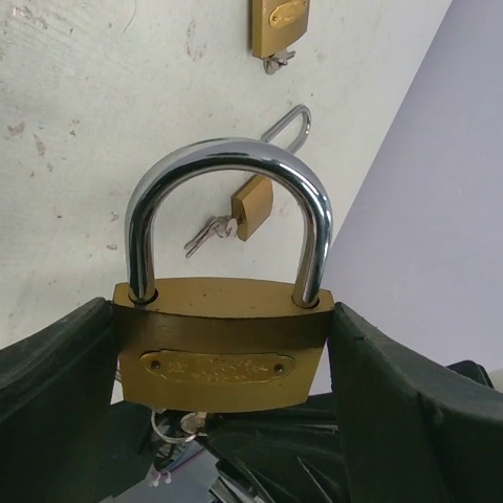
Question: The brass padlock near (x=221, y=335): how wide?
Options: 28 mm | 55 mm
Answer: 55 mm

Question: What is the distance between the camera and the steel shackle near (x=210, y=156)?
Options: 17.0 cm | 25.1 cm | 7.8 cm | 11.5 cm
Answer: 11.5 cm

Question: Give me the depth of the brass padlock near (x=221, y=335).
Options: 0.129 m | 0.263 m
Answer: 0.129 m

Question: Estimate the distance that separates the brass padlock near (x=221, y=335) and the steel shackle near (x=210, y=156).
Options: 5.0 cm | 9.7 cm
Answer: 5.0 cm

